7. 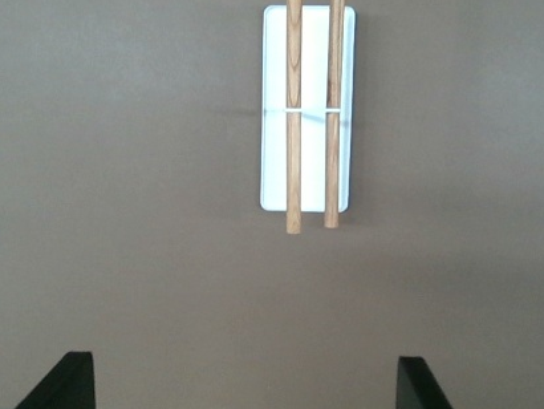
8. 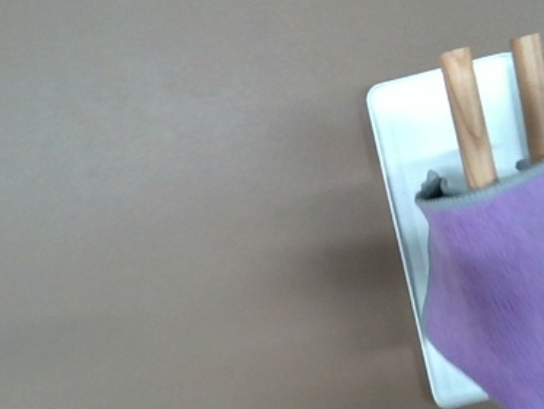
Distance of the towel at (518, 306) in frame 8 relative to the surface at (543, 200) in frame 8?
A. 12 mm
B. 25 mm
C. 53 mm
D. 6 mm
C. 53 mm
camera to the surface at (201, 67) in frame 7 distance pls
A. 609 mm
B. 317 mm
A. 609 mm
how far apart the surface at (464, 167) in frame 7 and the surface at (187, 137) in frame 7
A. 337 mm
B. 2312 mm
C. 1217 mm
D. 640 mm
A. 337 mm
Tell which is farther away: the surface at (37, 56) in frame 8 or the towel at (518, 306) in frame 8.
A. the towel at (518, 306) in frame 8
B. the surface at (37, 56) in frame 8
B. the surface at (37, 56) in frame 8
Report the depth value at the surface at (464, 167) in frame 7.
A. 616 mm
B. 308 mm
A. 616 mm
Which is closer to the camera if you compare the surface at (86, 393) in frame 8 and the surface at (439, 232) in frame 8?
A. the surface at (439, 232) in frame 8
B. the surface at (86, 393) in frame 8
A. the surface at (439, 232) in frame 8
